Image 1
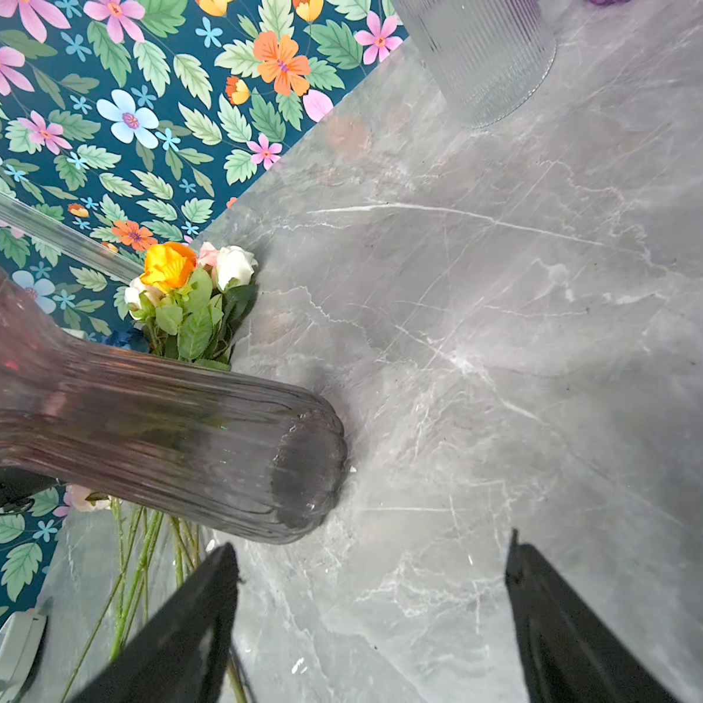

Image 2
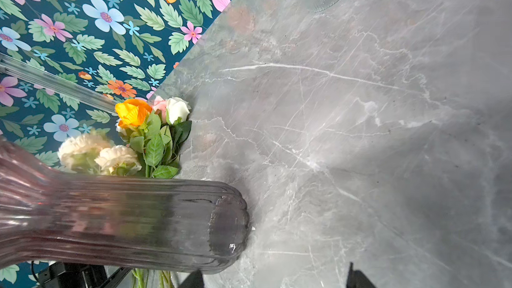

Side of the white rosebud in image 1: left.
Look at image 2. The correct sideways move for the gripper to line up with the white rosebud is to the left.
